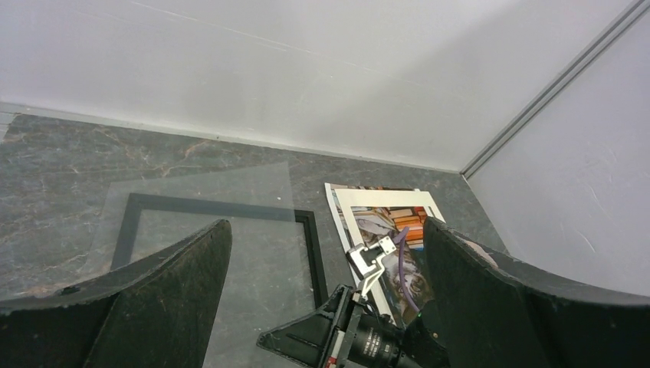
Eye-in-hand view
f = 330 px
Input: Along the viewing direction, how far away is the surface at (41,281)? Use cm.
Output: Approximately 43.7 centimetres.
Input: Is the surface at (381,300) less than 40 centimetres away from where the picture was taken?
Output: no
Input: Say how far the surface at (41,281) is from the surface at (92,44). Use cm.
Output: Just about 38.2 centimetres.
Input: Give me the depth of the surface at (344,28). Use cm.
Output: It's 62.8 centimetres away.
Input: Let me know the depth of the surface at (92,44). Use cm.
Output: Close to 54.9 centimetres.
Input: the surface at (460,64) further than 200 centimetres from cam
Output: no
